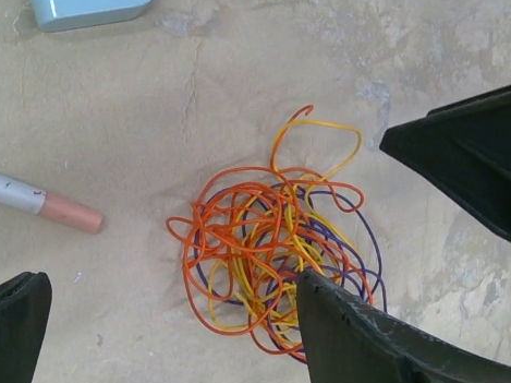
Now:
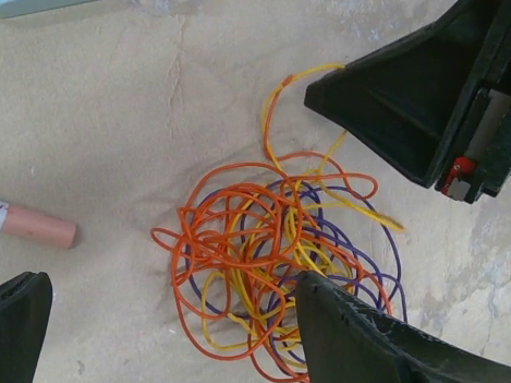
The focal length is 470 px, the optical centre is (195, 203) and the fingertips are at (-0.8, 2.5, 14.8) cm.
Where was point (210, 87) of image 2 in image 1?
[220, 100]
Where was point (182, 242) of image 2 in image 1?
[192, 234]
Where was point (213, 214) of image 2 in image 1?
[219, 210]
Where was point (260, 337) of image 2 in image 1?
[259, 318]
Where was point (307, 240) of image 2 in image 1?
[301, 237]
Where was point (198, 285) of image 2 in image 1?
[205, 272]
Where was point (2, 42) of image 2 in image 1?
[46, 52]
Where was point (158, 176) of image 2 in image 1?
[173, 174]
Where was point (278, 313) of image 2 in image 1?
[274, 297]
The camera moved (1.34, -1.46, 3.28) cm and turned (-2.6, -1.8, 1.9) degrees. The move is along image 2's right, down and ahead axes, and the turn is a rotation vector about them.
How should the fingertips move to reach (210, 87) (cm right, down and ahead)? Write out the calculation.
In image 1: (220, 100)
Lens distortion: small
Without the rotation = (220, 100) rotated by (2.6, 1.8, -1.9) degrees = (231, 76)
Shift in x = 231 - 210 = 21 px
Pixels from centre = 231 - 195 = 36 px
Depth = (focal length * move right - pixels from centre * move ahead) / shift = (470 * 1.34 - 36 * 3.28) / 21 = (629.8 - 118.08) / 21 = 511.72 / 21 = 24.4 cm
Right of the camera = (x - centre x) * depth / focal length = (210 - 195) * 24.4 / 470 = 0.8 cm
Down from the camera = (y - centre y) * depth / focal length = (87 - 203) * 24.4 / 470 = -6.0 cm
From the fingertips = (right, down, depth) - fingertips = (0.8, -6.0, 24.4) - (-0.8, 2.5, 14.8) = (1.6, -8.5, 9.6) cm
Would closing now pinch that exact spot? no
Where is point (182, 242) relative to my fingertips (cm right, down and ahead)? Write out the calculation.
In image 1: (192, 234)
Lens distortion: small
Without the rotation = (192, 234) rotated by (2.6, 1.8, -1.9) degrees = (207, 212)
Shift in y = 212 - 242 = -30 px
Pixels from centre = 212 - 203 = 9 px
Depth = (focal length * move down - pixels from centre * move ahead) / shift = (470 * (-1.46) - 9 * 3.28) / (-30) = (-686.2 - 29.52) / (-30) = -715.72 / (-30) = 23.9 cm
Right of the camera = (x - centre x) * depth / focal length = (182 - 195) * 23.9 / 470 = -0.7 cm
Down from the camera = (y - centre y) * depth / focal length = (242 - 203) * 23.9 / 470 = 2.0 cm
From the fingertips = (right, down, depth) - fingertips = (-0.7, 2.0, 23.9) - (-0.8, 2.5, 14.8) = (0.1, -0.5, 9.1) cm
Would closing now pinch that exact spot? no
